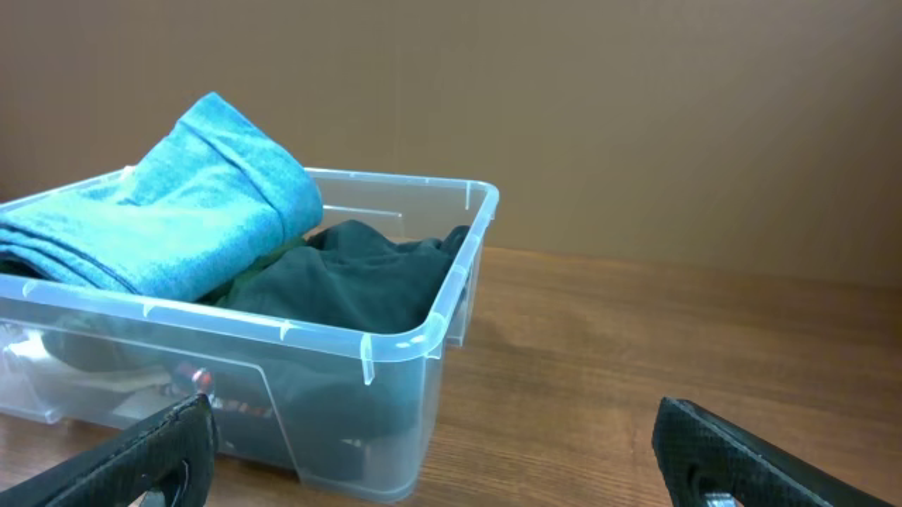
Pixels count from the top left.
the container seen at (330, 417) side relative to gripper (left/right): left
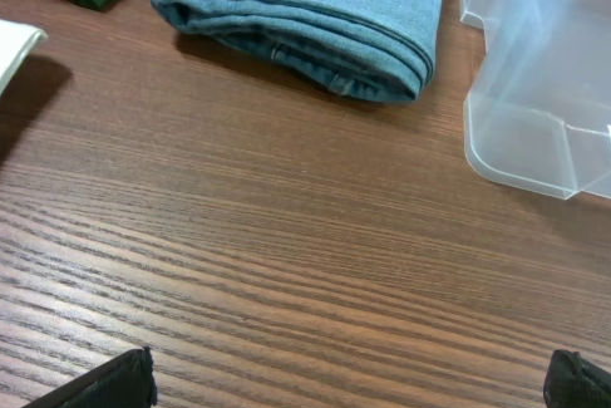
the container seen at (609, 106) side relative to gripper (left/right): right
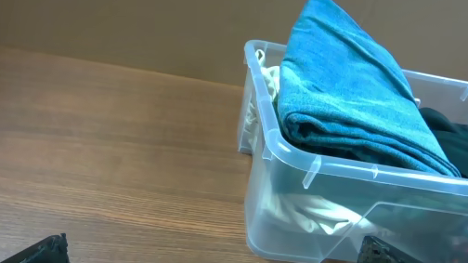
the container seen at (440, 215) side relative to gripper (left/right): right
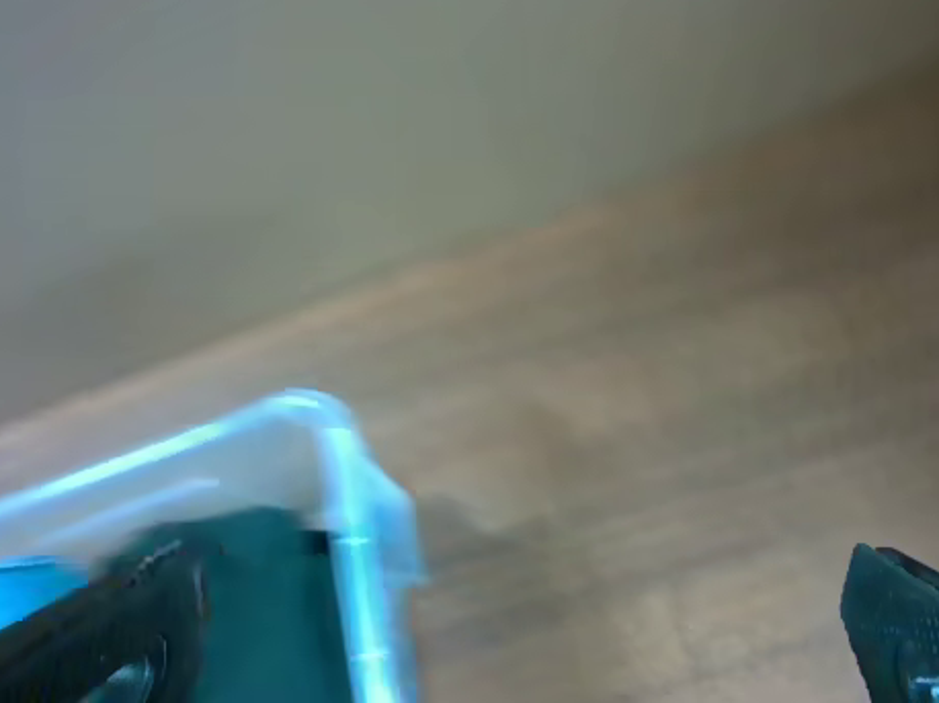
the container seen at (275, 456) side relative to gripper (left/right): left
